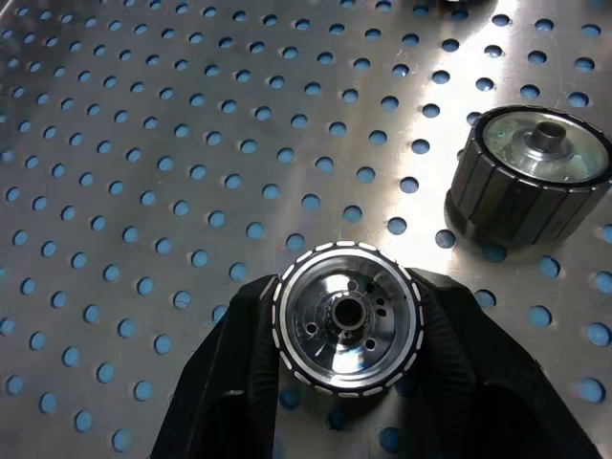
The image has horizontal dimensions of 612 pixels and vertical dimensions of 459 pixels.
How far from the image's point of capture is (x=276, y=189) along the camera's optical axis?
135 mm

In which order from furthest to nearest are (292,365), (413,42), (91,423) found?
(413,42)
(91,423)
(292,365)

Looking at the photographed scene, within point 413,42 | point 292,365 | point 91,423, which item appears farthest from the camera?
point 413,42

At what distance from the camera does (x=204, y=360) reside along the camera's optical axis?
0.072m

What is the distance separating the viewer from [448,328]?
0.077 metres

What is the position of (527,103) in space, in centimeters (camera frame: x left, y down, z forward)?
(-7.6, -4.5, 13.0)

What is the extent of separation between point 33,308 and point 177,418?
0.106 meters

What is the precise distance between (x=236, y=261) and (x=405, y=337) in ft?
0.201

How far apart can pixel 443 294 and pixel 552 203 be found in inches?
1.50

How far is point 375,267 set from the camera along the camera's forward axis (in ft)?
0.321

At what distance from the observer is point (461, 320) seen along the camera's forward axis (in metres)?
0.079

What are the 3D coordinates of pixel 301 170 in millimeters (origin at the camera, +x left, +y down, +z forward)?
(3, -22, 134)

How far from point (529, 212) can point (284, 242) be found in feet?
0.236

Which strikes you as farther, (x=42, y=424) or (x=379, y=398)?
(x=42, y=424)

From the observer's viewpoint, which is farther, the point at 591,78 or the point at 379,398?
the point at 591,78

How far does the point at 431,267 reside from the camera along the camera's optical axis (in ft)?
0.375

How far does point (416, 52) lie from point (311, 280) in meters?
0.103

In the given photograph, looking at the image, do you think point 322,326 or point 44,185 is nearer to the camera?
point 322,326

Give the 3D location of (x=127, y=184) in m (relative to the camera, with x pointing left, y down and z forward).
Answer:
(0.071, -0.019, 0.145)

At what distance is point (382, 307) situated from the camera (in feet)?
0.315

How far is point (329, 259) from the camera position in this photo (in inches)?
3.84

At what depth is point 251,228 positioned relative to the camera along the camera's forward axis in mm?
131

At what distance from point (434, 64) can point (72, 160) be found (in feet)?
0.491
